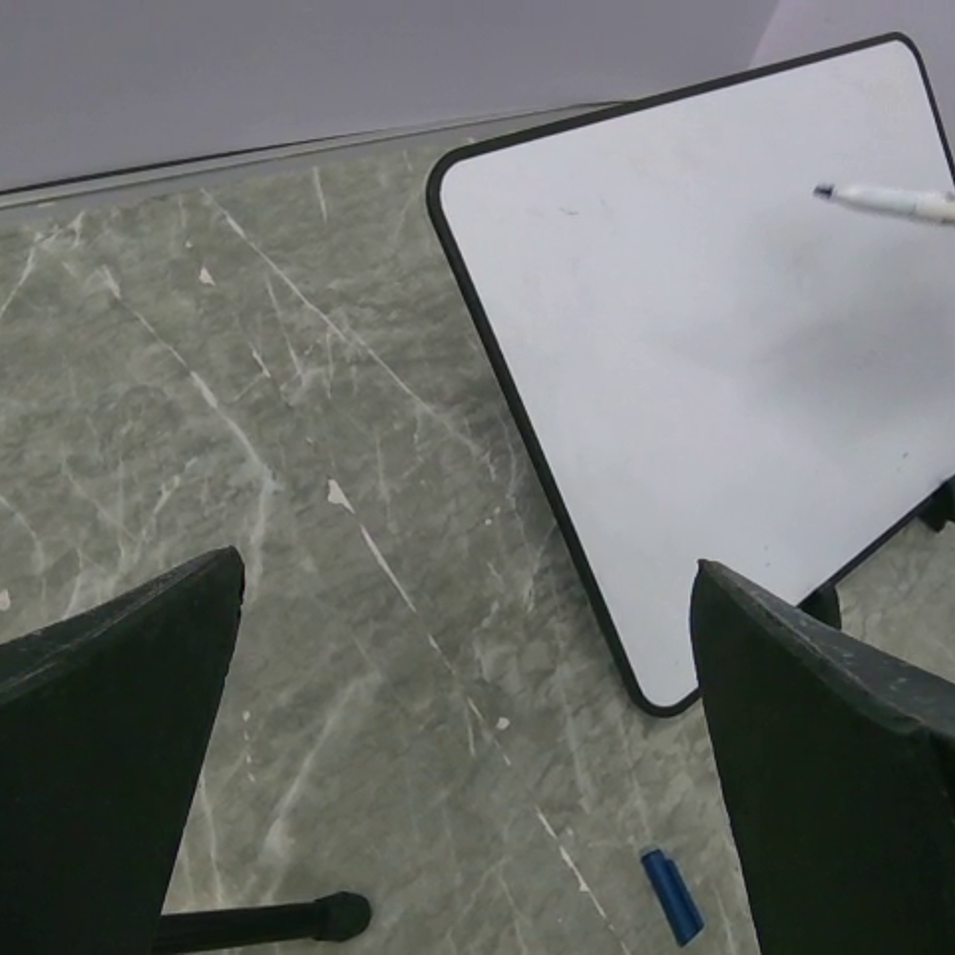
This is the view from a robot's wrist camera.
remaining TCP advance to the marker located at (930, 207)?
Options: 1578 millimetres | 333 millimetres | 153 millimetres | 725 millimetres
153 millimetres
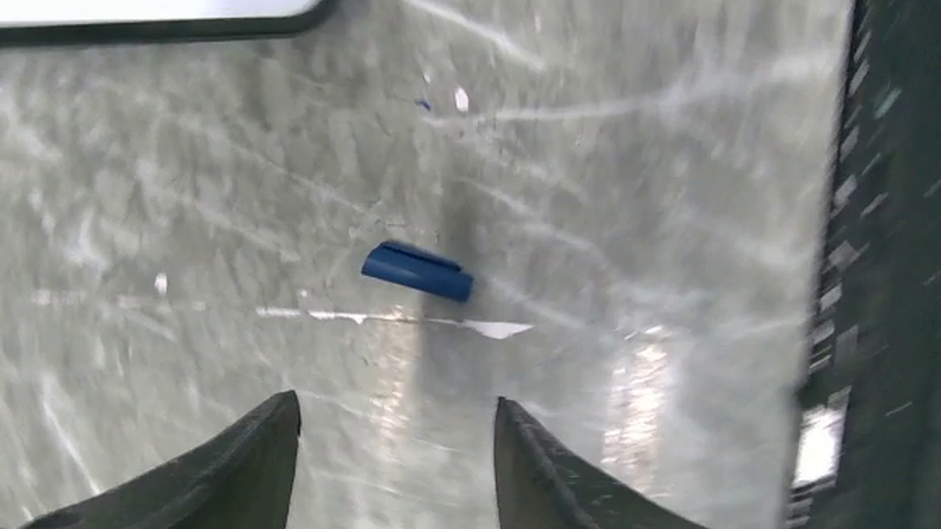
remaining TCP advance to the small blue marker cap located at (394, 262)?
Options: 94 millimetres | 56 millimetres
94 millimetres
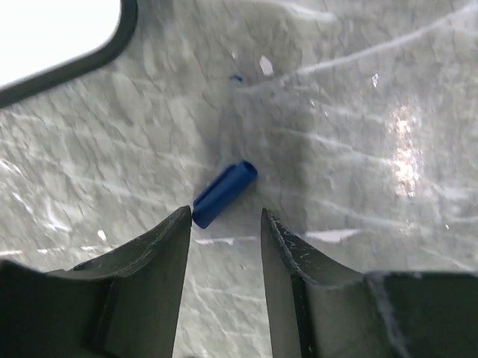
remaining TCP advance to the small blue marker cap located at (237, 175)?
11 millimetres.
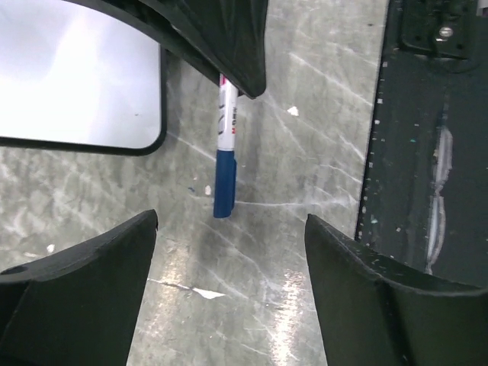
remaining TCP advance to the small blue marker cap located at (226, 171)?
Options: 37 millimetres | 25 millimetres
37 millimetres
